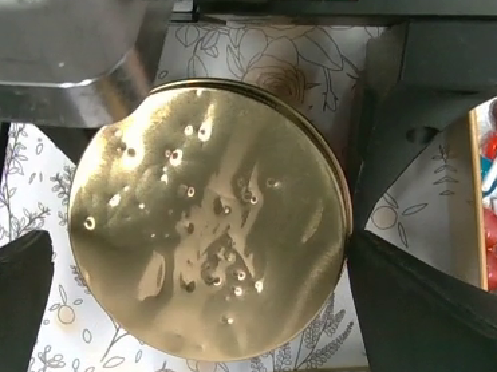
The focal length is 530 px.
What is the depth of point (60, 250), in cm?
24.3
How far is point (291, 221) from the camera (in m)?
0.142
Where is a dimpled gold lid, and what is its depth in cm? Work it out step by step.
Pixel: (210, 217)
Opposite edges: (100, 303), (323, 142)
Span in pixels = sqrt((323 - 100)**2 + (303 - 142)**2) = 275 px
True span ~ 8.2 cm
Depth = focal length * true span / span in pixels = 530 * 8.2 / 275 = 15.8 cm
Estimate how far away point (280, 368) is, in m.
0.220
